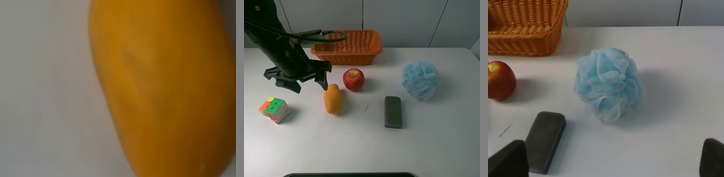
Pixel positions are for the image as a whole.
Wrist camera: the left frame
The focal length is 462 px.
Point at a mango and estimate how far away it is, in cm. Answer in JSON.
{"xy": [168, 73], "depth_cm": 16.7}
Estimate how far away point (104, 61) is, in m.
0.179
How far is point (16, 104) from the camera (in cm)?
21.7
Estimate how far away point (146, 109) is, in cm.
17.2
